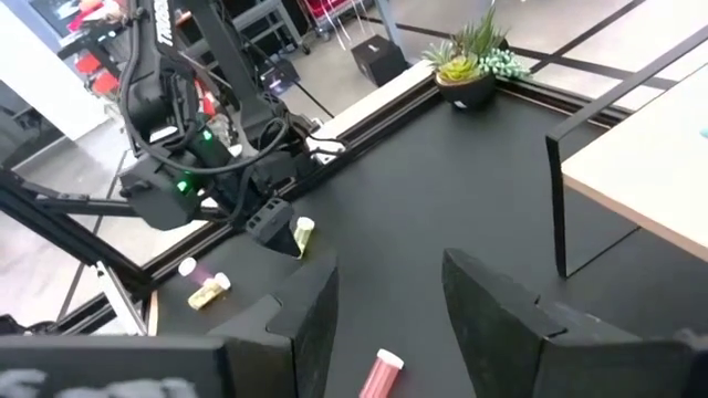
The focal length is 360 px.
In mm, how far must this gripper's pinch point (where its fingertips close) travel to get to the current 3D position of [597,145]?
235

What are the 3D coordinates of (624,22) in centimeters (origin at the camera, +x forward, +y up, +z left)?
(200.3, 101.1, -152.2)

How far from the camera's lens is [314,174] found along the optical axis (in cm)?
64.8

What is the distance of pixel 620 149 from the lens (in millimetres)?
250

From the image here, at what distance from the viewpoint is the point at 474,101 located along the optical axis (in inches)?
23.49

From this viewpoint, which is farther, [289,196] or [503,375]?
[289,196]

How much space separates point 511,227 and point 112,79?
2531 millimetres

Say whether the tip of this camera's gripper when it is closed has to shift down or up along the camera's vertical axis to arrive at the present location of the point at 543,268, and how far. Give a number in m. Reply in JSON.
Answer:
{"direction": "down", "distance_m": 0.051}

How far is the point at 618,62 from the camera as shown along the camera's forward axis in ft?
5.914

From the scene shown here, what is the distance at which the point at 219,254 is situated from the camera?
0.628m

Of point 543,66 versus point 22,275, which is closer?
point 543,66

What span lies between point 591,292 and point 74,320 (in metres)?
0.821

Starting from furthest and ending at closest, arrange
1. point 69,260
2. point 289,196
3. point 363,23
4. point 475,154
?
point 363,23, point 69,260, point 289,196, point 475,154

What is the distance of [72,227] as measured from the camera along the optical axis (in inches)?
21.23

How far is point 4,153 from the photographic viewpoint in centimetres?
451.4

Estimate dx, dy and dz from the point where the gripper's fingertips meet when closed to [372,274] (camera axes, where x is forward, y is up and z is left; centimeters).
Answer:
(34.8, -7.6, -1.1)

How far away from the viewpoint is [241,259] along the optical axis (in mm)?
595

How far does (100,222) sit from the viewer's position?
313.3 centimetres

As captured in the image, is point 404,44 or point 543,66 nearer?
point 543,66

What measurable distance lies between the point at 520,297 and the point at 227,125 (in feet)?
10.465

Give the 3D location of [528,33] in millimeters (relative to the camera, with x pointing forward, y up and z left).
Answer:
(2382, 1125, -1160)

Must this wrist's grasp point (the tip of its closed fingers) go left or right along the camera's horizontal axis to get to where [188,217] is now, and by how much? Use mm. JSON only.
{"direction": "left", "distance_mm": 182}

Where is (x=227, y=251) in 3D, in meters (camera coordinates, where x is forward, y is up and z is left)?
(0.626, -0.089, 0.225)

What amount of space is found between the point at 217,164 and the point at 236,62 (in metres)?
0.209

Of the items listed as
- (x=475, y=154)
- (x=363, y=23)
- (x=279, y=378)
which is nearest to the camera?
(x=279, y=378)

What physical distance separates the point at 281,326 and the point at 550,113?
0.573 m

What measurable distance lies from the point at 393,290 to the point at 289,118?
0.320m
